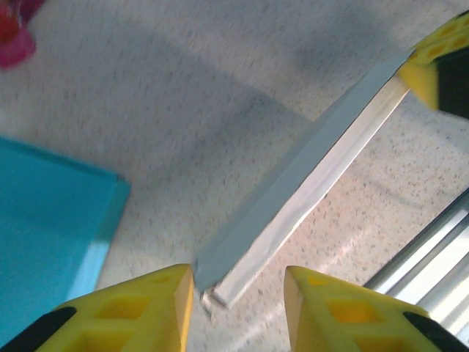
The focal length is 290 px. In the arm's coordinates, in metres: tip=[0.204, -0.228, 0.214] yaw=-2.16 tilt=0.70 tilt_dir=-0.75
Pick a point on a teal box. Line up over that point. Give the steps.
Teal box: at (62, 204)
Going straight down, the gripper lands at: (224, 264)
Offset right in the image ~ -0.137 m
Offset up in the image ~ 0.042 m
Image right, in the arm's axes = (cos(yaw), sin(yaw)) = (cos(-2.16), sin(-2.16)) = (-0.556, -0.831)
Image up, in the arm's axes = (-sin(yaw), cos(yaw)) = (0.831, -0.556)
Move = offset right * image right + offset up * image up = -0.137 * (-0.556, -0.831) + 0.042 * (0.831, -0.556) = (0.111, 0.090) m
New position = tip + move = (0.204, -0.228) + (0.111, 0.090) = (0.315, -0.138) m
Length of the move = sqrt(0.111**2 + 0.090**2) = 0.143 m
Already lined up (within 0.02 m)? 0.143 >= 0.02, so no
